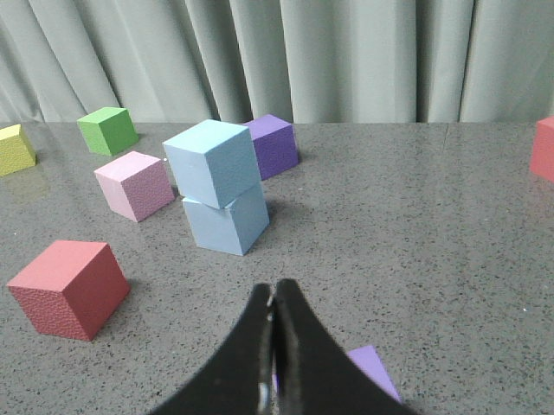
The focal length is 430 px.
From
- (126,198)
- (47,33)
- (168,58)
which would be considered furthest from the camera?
(47,33)

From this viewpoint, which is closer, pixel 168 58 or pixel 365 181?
pixel 365 181

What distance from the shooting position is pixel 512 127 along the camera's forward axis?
1.839ft

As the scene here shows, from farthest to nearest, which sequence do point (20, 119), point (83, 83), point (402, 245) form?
point (20, 119) > point (83, 83) > point (402, 245)

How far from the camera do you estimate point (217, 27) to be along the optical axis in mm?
696

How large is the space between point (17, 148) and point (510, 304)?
0.74 m

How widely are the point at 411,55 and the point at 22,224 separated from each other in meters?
0.57

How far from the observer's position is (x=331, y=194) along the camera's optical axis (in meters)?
0.50

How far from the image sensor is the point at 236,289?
395 mm

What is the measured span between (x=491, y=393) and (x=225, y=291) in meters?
0.22

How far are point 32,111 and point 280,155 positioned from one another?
69.2cm

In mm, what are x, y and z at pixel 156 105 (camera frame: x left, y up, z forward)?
(224, 174, 812)

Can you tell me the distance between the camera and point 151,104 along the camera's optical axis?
81.4 cm

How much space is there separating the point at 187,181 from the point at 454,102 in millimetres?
400

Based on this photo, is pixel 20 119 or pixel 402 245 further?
pixel 20 119

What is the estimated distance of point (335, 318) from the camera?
34.6 centimetres

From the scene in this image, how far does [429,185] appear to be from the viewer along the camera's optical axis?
48.3 centimetres

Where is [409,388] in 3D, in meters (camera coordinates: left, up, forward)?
(-0.090, -0.128, 0.287)

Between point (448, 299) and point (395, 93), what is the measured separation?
1.187 ft

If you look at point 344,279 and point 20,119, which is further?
point 20,119

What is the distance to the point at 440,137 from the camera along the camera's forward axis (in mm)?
572

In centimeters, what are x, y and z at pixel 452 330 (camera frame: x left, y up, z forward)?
(-13.2, -9.9, 31.9)

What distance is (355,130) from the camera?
635mm
